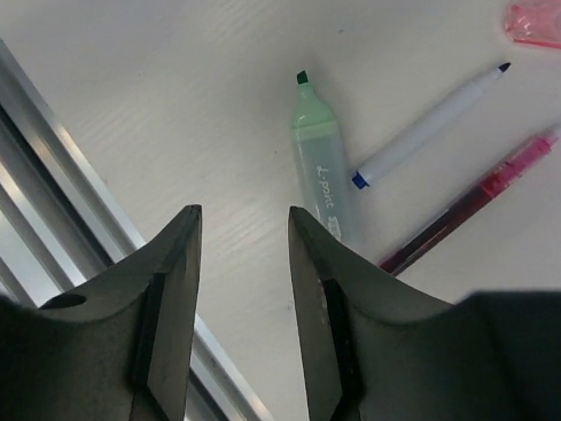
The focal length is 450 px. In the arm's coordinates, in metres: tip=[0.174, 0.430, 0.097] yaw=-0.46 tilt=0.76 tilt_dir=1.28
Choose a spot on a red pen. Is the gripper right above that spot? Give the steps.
Red pen: at (538, 147)
Going straight down, the gripper lands at: (271, 176)
Gap right in the picture ≈ 0.124 m
Gap up in the picture ≈ 0.016 m
Picture right, in the arm's axes = (cos(yaw), sin(yaw)) = (cos(-0.46), sin(-0.46)) = (0.896, -0.444)
Picture up, in the arm's axes = (-sin(yaw), cos(yaw)) = (0.444, 0.896)
Move = gap right × picture right + gap up × picture up = 0.124 × (0.896, -0.444) + 0.016 × (0.444, 0.896) = (0.118, -0.041) m
Target = tip + move = (0.174, 0.430) + (0.118, -0.041) = (0.292, 0.389) m
Distance to move = √(0.118² + (-0.041)²) = 0.125 m
Lined up (within 0.02 m)? 0.125 ≥ 0.02, so no
